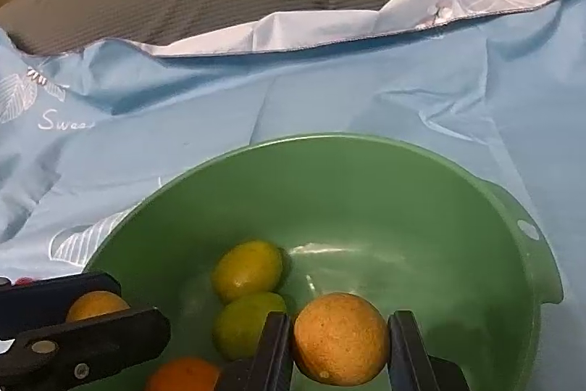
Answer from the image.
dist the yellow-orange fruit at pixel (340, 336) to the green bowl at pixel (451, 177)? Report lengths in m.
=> 0.124 meters.
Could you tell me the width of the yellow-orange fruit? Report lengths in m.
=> 0.024 meters.
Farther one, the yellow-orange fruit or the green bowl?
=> The green bowl.
